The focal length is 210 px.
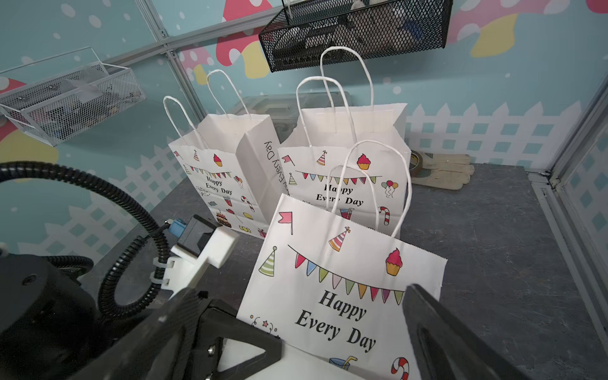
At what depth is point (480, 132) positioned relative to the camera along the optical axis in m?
0.580

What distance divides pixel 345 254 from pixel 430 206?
0.428 meters

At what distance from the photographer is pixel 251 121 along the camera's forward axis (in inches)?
19.91

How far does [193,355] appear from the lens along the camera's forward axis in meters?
0.183

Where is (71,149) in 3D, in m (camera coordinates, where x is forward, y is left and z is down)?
(0.624, 0.671, -0.093)

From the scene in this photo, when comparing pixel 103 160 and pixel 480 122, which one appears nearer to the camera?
pixel 480 122

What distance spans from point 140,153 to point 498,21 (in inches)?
42.68

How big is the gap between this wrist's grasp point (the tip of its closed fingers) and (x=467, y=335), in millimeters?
60

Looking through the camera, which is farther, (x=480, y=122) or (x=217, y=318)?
(x=480, y=122)

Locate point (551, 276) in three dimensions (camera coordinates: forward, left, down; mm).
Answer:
(384, -457, 157)

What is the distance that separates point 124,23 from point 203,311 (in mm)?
920

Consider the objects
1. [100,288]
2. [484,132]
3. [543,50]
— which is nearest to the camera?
[100,288]

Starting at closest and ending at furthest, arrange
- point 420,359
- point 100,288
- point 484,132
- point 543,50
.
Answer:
point 420,359
point 100,288
point 543,50
point 484,132

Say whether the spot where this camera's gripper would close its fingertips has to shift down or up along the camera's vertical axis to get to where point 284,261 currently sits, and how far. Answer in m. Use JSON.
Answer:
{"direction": "down", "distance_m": 0.023}

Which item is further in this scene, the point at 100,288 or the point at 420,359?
the point at 100,288

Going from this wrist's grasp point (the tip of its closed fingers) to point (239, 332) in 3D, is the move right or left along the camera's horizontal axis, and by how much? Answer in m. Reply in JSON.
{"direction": "left", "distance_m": 0.056}

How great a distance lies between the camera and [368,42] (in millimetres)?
416

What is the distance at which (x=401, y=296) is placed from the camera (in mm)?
219

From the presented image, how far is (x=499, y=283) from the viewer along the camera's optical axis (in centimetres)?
39.3

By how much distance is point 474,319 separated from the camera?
14.30 inches

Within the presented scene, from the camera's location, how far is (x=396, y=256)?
22.5 cm

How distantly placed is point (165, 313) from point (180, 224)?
0.484 feet

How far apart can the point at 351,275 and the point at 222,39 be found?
2.638 ft

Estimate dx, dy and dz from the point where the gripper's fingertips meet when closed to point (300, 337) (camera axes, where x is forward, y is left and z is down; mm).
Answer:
(112, -1, 89)

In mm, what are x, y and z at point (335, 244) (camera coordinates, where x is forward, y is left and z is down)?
(223, -38, 59)

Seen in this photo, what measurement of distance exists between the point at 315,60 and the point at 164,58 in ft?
2.223

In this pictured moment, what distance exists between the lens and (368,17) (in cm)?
38.6
